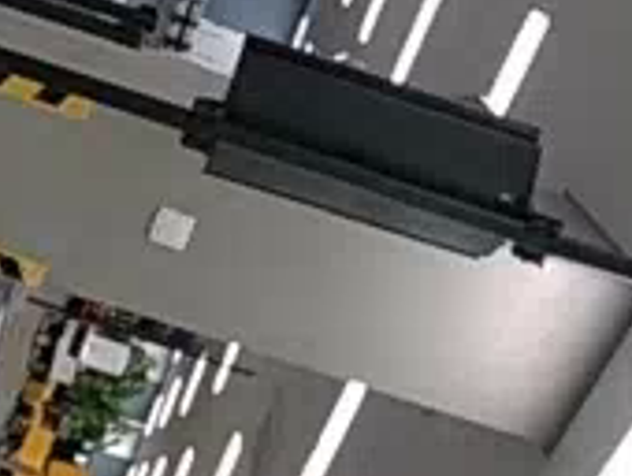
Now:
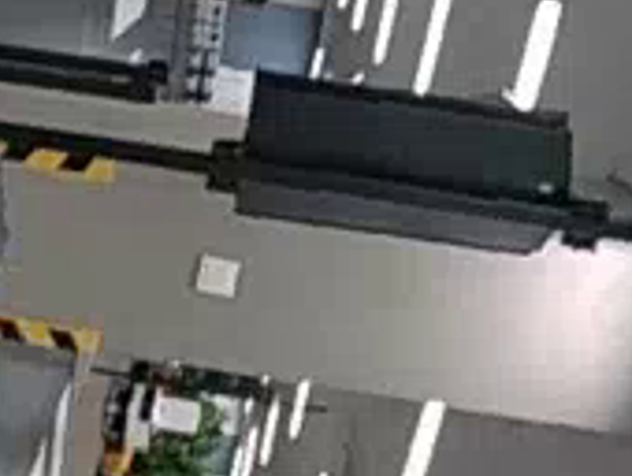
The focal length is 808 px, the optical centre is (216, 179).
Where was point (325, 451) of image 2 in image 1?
[244, 412]
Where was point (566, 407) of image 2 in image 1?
[484, 407]
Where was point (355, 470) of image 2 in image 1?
[270, 434]
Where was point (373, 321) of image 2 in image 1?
[316, 297]
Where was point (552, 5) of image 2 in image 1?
[540, 18]
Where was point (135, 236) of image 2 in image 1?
[98, 176]
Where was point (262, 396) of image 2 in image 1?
[191, 349]
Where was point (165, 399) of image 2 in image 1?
[96, 339]
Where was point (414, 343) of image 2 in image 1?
[352, 325]
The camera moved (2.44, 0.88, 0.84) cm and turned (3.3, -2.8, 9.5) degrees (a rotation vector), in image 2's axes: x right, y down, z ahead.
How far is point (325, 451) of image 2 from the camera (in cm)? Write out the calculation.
In image 1: (244, 412)
Lens distortion: small
Without the rotation = (244, 412) rotated by (-3.3, 2.8, -9.5) degrees = (327, 453)
Parallax in x = 327 − 325 = 2 px, too small to triangulate
Estimated depth ≈ 693.9 cm
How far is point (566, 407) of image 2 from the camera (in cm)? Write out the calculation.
In image 1: (484, 407)
Lens distortion: small
Without the rotation = (484, 407) rotated by (-3.3, 2.8, -9.5) degrees = (573, 410)
Parallax in x = 573 − 566 = 7 px, too small to triangulate
Estimated depth ≈ 266.2 cm
